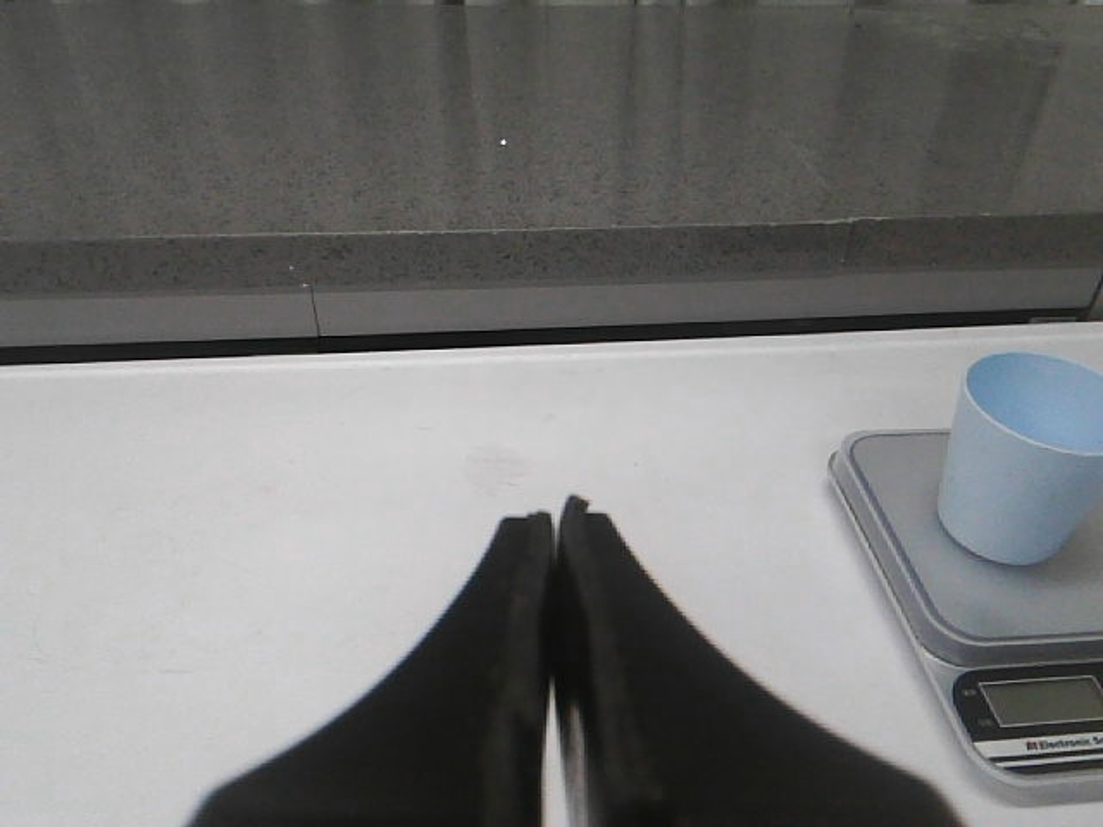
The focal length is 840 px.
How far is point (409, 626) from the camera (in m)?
0.419
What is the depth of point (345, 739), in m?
0.065
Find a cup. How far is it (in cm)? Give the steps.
Location: (1021, 486)
Edge pixels: (1006, 562), (1047, 357)
Size in the image = √((1047 − 1006)² + (562 − 357)²) = 209 px
Real size ≈ 10.0 cm
Depth = focal length × real size ÷ size in the image = 840 × 10.0 ÷ 209 = 40.2 cm
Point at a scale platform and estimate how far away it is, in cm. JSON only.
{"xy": [1005, 636], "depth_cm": 37.9}
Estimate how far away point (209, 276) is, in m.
0.559
